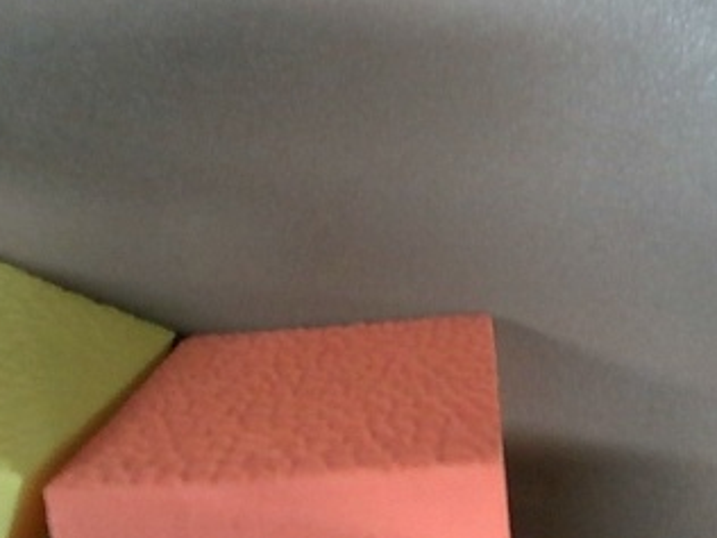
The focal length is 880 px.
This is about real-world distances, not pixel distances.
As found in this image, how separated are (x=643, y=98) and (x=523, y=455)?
0.071 m

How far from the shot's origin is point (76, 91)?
6.42 inches

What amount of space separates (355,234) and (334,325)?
0.018 meters

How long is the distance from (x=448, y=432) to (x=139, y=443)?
0.044 metres

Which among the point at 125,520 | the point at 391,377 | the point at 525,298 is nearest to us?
the point at 125,520

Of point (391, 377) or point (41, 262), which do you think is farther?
point (41, 262)

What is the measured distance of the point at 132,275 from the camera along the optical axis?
17.1 cm

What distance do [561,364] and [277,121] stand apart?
6.9cm

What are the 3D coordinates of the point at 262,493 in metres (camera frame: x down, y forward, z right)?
(0.028, 0.111, -0.012)

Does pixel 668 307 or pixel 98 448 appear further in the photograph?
pixel 668 307

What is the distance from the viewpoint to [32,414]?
131 millimetres

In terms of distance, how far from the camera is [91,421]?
13.6cm

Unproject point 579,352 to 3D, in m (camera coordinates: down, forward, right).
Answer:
(0.016, 0.163, 0.042)

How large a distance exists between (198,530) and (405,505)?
2.7 cm

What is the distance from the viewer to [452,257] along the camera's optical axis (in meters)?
0.161

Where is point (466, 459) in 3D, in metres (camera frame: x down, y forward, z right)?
(0.024, 0.109, 0.013)

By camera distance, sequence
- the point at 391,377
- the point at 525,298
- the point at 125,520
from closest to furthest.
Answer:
the point at 125,520 → the point at 391,377 → the point at 525,298

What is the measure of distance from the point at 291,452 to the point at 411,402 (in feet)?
0.066

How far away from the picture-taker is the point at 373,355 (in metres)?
0.149

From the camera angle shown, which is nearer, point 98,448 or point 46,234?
point 98,448

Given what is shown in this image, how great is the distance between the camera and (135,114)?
16.3cm

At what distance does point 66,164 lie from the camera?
0.167 m

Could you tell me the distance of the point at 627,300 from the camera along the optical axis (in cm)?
15.9
